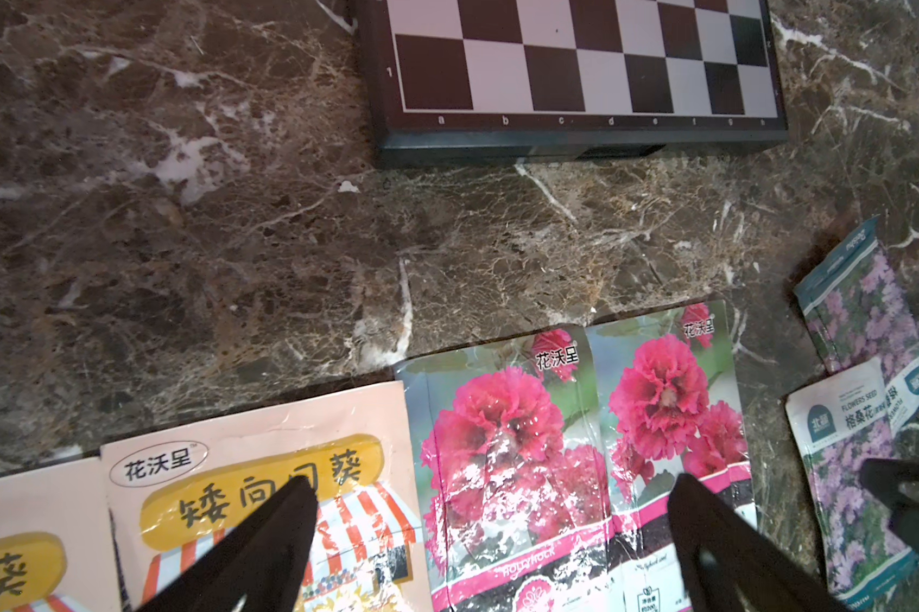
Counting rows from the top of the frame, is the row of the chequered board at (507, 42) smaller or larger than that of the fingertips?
smaller
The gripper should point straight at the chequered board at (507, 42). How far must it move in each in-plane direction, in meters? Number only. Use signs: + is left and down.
(-0.009, -0.107)
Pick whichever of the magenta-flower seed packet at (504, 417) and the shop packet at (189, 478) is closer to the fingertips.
magenta-flower seed packet
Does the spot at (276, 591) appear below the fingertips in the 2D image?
yes
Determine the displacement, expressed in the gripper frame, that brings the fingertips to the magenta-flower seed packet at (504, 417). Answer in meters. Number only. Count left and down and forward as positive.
(-0.008, 0.056, 0.080)
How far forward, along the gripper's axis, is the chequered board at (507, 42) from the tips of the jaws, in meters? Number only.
0.147
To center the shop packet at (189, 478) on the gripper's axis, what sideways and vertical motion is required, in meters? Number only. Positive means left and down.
(0.119, 0.041)
